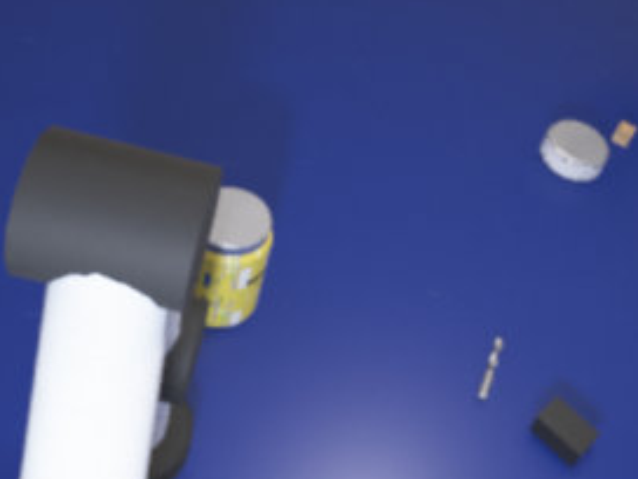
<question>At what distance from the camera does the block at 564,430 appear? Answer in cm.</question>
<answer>89.9</answer>
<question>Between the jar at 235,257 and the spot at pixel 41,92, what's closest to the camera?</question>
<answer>jar at 235,257</answer>
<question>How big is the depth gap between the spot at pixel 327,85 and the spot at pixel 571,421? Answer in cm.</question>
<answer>30.2</answer>
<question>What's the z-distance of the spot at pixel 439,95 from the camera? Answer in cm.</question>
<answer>124.5</answer>
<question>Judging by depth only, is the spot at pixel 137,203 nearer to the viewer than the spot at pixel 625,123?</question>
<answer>yes</answer>
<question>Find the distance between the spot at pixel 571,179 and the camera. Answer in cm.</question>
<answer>118.5</answer>
